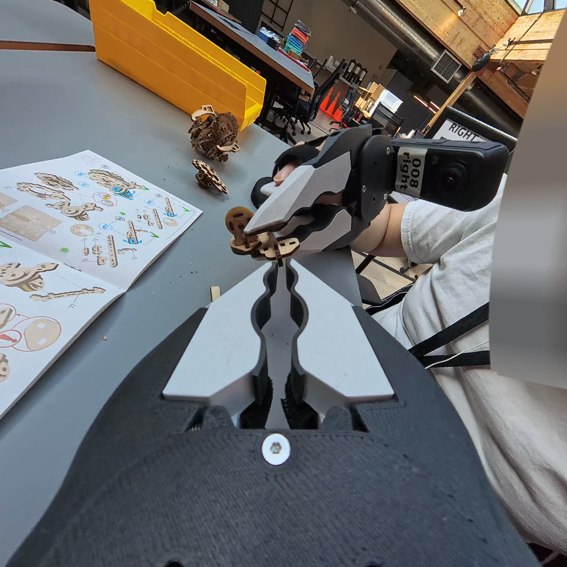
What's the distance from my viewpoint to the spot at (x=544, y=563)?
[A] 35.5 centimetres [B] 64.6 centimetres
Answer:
[A]
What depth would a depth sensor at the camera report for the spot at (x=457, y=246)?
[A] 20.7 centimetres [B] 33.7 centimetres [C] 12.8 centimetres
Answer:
[B]
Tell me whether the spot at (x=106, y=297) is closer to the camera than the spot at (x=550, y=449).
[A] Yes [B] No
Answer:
[A]
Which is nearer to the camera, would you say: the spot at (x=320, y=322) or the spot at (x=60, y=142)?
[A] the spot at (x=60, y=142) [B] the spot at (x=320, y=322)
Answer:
[B]
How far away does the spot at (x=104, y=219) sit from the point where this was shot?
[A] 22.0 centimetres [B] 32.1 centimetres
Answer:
[A]
